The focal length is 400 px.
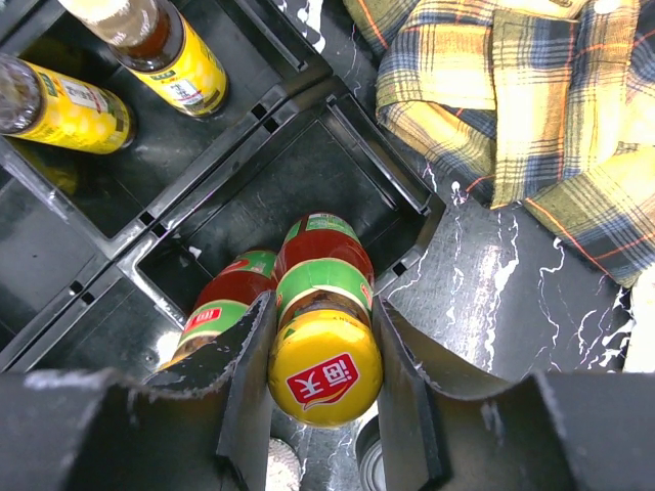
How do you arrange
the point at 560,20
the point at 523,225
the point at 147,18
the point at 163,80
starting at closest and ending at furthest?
the point at 147,18 < the point at 163,80 < the point at 560,20 < the point at 523,225

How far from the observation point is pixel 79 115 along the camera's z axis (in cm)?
22.1

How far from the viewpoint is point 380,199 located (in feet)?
1.025

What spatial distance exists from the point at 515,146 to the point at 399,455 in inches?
10.50

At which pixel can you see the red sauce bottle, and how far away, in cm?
[325, 268], 15.5 cm

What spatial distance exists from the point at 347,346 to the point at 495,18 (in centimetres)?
23.7

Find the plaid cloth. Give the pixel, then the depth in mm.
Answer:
(532, 92), 258 mm

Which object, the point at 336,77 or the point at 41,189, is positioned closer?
the point at 41,189

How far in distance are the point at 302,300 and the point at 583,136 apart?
23.3 cm

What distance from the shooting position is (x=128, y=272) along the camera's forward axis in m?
0.234

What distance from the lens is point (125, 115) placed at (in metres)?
0.271

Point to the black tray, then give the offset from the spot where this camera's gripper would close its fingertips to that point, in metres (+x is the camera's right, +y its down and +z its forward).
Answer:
(381,153), offset (0.035, -0.083, 0.118)

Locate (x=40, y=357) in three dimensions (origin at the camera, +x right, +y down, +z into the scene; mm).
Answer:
(-184, 68, 251)

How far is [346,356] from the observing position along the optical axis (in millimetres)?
110

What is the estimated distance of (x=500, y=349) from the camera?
0.340 metres

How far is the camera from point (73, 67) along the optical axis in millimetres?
252

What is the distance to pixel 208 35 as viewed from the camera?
28.7 cm

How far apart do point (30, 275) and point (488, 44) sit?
0.380 meters

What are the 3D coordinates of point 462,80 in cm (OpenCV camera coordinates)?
(8.4, -10.9, 25.5)

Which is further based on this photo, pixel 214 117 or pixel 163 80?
pixel 214 117
